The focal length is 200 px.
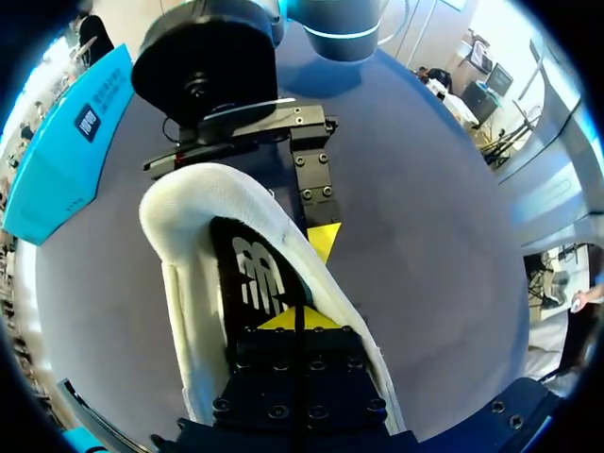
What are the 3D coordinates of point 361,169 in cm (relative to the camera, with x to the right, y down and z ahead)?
(6.5, -6.5, 19.7)

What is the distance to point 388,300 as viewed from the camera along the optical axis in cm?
15.8

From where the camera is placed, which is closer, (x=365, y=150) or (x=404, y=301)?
(x=404, y=301)

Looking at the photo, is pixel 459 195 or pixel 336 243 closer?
pixel 336 243

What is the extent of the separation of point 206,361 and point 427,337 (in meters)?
0.19

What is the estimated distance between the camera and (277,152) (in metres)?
0.20

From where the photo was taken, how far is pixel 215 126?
97mm

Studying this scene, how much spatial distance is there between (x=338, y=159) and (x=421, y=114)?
20.8 centimetres

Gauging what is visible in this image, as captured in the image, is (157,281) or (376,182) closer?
(157,281)

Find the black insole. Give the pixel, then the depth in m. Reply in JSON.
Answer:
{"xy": [247, 269], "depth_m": 0.113}

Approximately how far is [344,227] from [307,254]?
106 millimetres

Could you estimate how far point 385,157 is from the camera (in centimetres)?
20.6

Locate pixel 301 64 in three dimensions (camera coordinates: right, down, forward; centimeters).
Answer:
(0.2, -29.7, 26.5)

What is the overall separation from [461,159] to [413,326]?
0.853 feet

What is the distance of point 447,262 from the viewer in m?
0.17

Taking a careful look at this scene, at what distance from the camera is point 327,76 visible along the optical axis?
0.834 feet

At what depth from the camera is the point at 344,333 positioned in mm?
82

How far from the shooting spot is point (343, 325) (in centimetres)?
8.9
